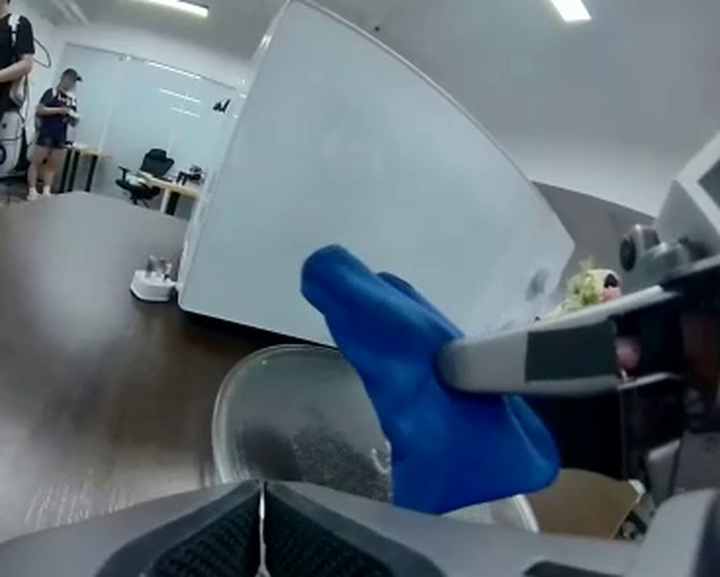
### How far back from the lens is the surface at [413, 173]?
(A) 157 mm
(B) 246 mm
(B) 246 mm

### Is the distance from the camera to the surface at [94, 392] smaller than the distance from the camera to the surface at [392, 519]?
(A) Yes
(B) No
(B) No

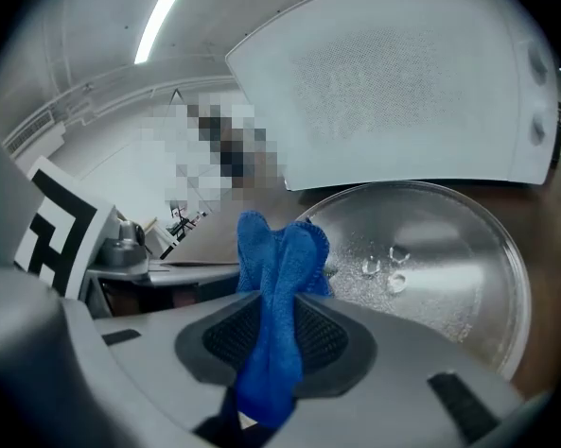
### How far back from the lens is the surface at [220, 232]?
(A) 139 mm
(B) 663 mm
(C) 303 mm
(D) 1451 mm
(C) 303 mm

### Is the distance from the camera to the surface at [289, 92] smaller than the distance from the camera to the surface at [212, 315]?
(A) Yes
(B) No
(B) No

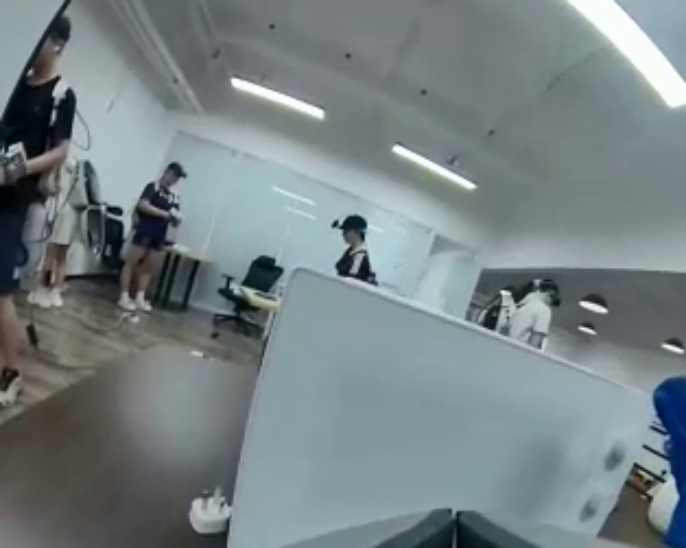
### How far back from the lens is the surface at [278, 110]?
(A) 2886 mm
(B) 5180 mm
(B) 5180 mm

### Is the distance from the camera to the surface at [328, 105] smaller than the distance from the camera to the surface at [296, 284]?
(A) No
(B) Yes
(A) No

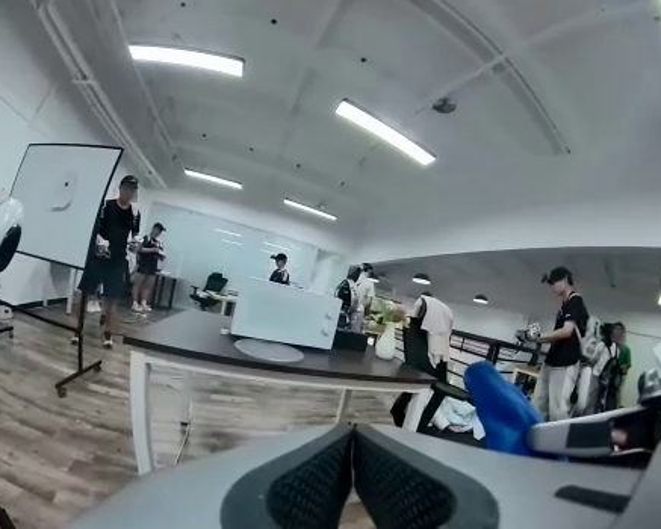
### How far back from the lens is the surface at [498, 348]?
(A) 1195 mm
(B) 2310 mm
(B) 2310 mm

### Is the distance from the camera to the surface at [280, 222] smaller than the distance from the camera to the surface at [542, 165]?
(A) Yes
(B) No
(B) No

